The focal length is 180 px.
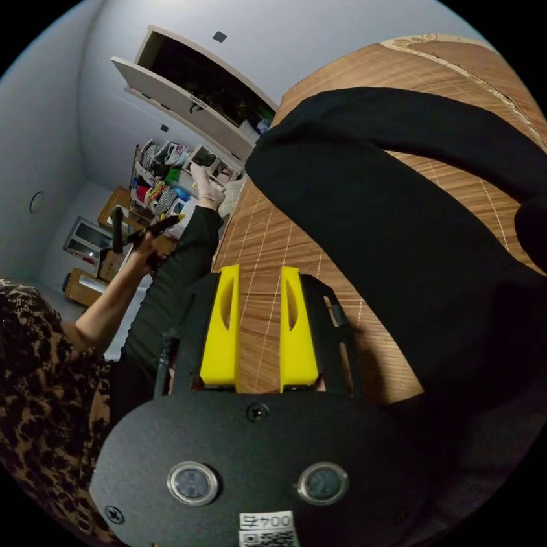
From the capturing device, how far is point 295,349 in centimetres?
7.2

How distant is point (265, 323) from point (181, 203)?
2.95 meters

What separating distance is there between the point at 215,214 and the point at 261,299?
0.57 metres

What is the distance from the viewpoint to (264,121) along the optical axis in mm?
2701

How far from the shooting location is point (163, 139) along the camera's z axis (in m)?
2.20

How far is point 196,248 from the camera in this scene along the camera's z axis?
1.895 ft

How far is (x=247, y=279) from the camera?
1.298 feet

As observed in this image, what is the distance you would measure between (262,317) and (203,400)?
0.917 ft

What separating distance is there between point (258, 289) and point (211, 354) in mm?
293

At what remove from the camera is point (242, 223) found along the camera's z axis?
1.708 ft

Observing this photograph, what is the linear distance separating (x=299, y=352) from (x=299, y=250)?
27.1 cm

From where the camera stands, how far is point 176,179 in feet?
8.06

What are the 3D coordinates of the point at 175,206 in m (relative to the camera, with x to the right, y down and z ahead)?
(-1.535, -1.072, 2.500)

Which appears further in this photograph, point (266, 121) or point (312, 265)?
point (266, 121)

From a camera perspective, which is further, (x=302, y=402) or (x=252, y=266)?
(x=252, y=266)

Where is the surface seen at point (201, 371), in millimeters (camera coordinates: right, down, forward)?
(-27, 38, 60)

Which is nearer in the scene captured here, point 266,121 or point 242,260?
point 242,260

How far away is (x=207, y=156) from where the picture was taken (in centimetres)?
240.9

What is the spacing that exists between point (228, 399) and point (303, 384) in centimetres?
3.0

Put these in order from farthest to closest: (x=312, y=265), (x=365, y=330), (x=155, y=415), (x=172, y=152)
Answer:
(x=172, y=152) > (x=312, y=265) > (x=365, y=330) > (x=155, y=415)

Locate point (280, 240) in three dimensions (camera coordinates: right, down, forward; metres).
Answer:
(0.016, -0.068, 0.372)

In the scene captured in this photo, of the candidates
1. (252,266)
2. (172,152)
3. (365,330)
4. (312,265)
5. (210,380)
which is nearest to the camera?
(210,380)

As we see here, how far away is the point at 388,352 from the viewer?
17.4cm
